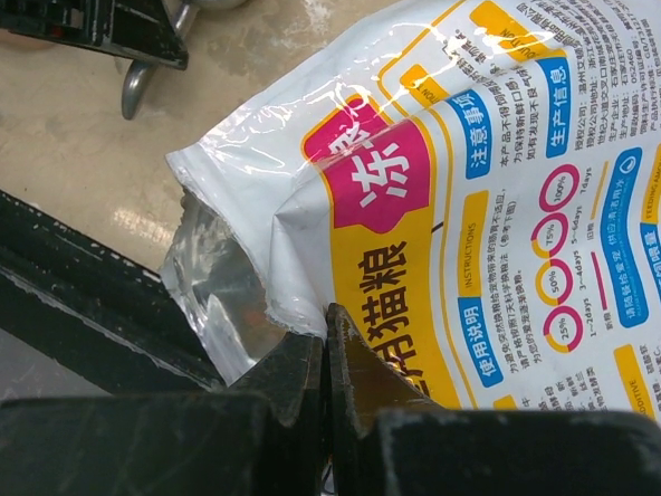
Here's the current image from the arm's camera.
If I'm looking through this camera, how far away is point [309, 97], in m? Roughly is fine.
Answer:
0.18
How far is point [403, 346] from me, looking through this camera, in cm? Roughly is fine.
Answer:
17
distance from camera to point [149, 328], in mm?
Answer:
407
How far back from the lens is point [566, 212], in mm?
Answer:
192
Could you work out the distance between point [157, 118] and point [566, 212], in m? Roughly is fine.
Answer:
0.32
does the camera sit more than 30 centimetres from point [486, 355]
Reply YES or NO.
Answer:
NO.
